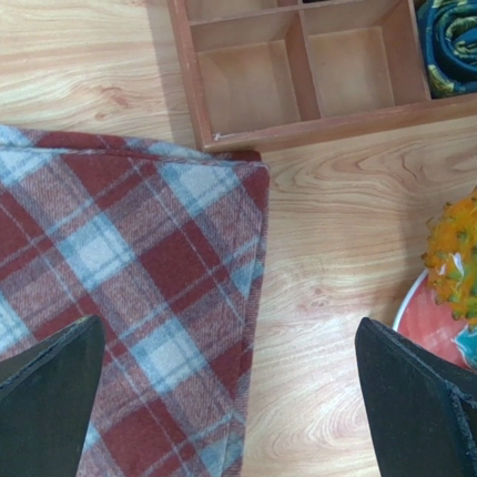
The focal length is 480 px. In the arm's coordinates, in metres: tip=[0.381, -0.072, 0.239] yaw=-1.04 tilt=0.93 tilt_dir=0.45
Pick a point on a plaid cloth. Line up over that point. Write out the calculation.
Plaid cloth: at (111, 232)
Spot straight below the gripper: (200, 308)
Gap right in the image ≈ -0.064 m
Gap up in the image ≈ 0.054 m
Image right, in the arm's axes = (cos(yaw), sin(yaw)) = (cos(-1.04), sin(-1.04)) = (0.506, -0.862)
Image up, in the arm's axes = (-sin(yaw), cos(yaw)) = (0.862, 0.506)
Move = gap right × image right + gap up × image up = -0.064 × (0.506, -0.862) + 0.054 × (0.862, 0.506) = (0.014, 0.082) m
New position = tip + move = (0.381, -0.072) + (0.014, 0.082) = (0.395, 0.010) m
Length of the move = √(0.014² + 0.082²) = 0.083 m
Lined up to begin with (within 0.02 m)? 0.083 ≥ 0.02, so no
